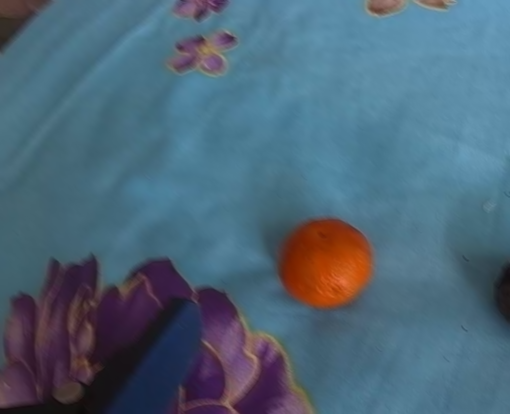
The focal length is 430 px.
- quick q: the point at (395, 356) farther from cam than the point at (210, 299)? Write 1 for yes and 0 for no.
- 0
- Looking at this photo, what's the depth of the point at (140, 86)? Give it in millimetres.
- 241 millimeters
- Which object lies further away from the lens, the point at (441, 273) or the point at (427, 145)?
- the point at (427, 145)
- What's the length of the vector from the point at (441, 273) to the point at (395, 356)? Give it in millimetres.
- 39 millimeters
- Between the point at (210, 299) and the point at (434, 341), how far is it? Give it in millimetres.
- 88 millimeters
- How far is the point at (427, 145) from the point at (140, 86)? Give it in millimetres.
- 165 millimeters
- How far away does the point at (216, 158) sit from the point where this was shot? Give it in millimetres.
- 206 millimeters
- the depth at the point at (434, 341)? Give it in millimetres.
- 145 millimeters
